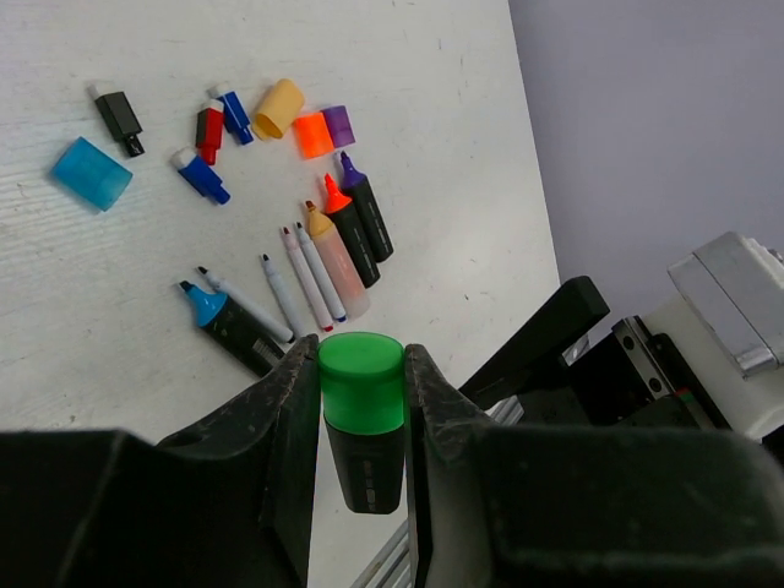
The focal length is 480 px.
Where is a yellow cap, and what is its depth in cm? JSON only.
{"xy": [279, 108], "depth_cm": 33.4}
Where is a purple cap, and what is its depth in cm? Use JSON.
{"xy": [338, 125], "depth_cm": 38.3}
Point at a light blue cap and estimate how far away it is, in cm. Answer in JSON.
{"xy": [92, 173], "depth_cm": 24.7}
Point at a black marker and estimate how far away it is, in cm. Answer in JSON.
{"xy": [365, 472], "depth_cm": 17.2}
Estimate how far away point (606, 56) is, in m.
0.65
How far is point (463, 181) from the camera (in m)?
0.55
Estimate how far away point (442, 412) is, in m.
0.09
